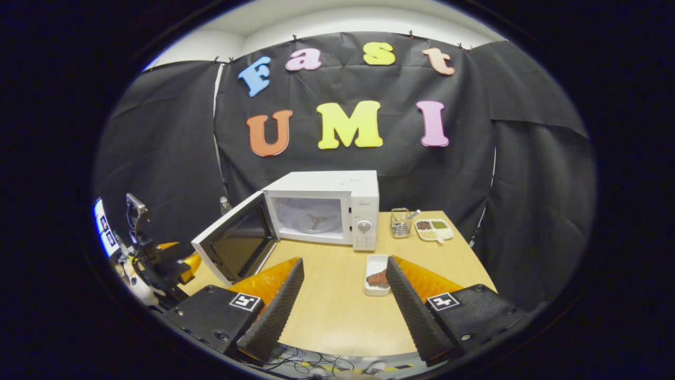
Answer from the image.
Do you think the open door at pixel x=237, y=245 or the dish at pixel x=375, y=263 is closer to the camera? Reply in plain English. Answer: The open door, I think.
Which has the larger distance to the camera, the surface at x=248, y=85 or the divided condiment tray at pixel x=433, y=229? Reply in plain English. Answer: The surface at x=248, y=85 is further away.
Depth order question: does the surface at x=362, y=186 come after the surface at x=290, y=125 going away from the camera? Answer: no
